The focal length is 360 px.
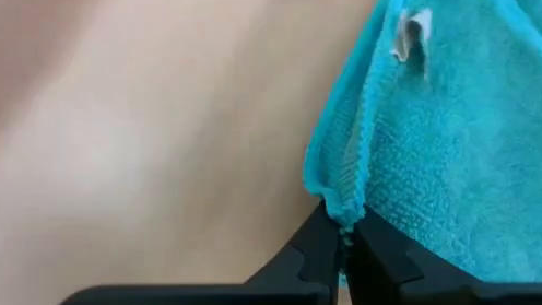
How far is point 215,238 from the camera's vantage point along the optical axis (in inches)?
4.72

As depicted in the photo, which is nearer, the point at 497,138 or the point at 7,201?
the point at 7,201

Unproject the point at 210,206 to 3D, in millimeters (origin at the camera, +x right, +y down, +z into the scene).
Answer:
(-20, 18, 121)

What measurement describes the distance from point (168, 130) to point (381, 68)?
78 millimetres

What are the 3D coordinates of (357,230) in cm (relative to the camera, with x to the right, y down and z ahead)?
(2.0, 1.8, 8.1)

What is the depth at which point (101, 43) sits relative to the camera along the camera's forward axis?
117mm

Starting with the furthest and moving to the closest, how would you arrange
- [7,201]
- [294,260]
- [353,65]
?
[353,65] → [7,201] → [294,260]

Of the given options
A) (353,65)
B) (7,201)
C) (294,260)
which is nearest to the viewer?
(294,260)

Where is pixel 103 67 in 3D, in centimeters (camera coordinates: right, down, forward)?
(-5.3, -2.7, 11.7)

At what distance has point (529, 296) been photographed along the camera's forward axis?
0.105ft

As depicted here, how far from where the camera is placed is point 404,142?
0.415 ft

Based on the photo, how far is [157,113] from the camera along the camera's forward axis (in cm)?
12.0

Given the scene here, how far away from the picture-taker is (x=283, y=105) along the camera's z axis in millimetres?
131

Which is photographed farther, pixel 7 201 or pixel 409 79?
pixel 409 79

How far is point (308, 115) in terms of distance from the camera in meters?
0.133

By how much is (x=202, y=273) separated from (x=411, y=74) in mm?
105

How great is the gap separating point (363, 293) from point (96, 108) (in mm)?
95

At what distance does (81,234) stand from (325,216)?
7.4 centimetres

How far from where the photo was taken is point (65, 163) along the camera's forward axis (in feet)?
0.366

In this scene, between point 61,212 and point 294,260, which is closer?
point 294,260

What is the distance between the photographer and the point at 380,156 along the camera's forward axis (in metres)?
0.123

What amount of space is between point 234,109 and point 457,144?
0.087 metres

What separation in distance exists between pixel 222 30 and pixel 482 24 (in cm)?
10.8
